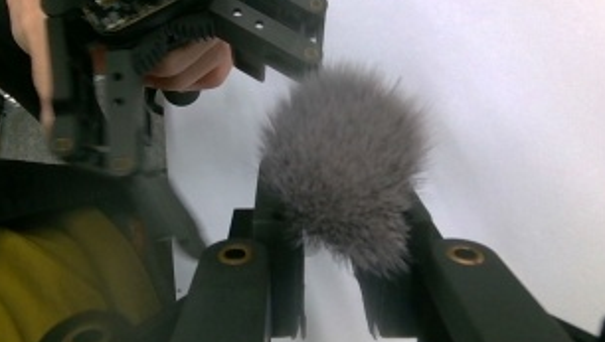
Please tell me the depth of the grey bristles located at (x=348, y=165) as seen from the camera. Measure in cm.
7.5cm
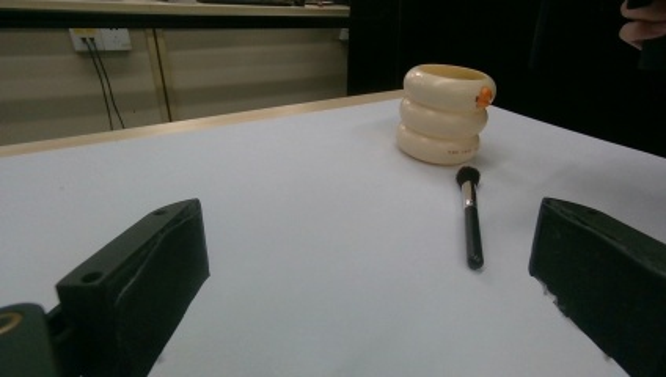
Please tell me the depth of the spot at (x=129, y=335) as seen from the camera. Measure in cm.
6.0cm
